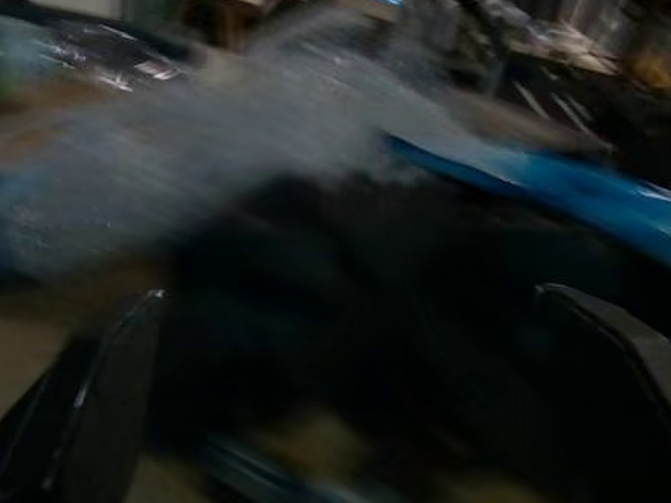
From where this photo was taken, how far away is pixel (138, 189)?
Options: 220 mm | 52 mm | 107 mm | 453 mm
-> 220 mm
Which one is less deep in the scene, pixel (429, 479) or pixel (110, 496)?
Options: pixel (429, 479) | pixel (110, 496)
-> pixel (110, 496)
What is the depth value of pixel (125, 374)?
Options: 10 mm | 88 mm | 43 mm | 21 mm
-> 88 mm
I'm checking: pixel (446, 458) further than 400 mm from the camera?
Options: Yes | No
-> No
